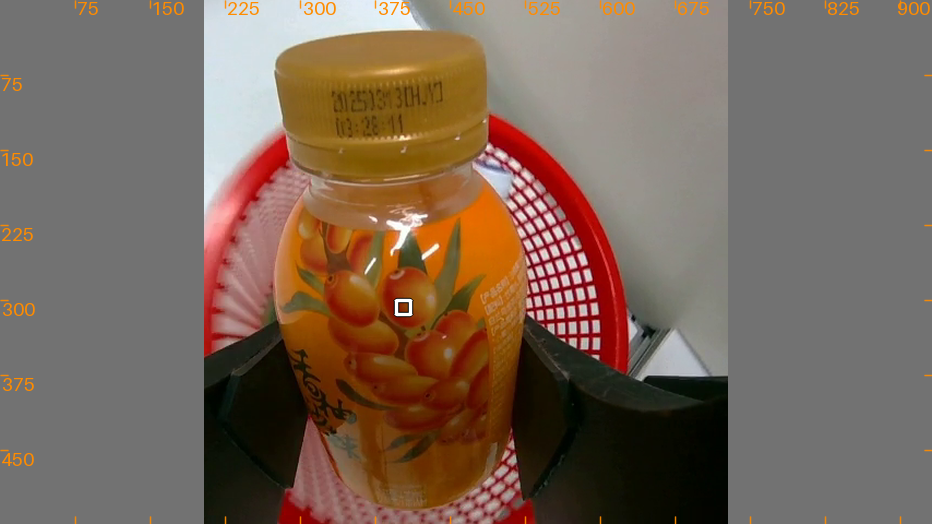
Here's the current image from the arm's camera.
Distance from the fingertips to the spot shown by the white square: sixty-eight millimetres.
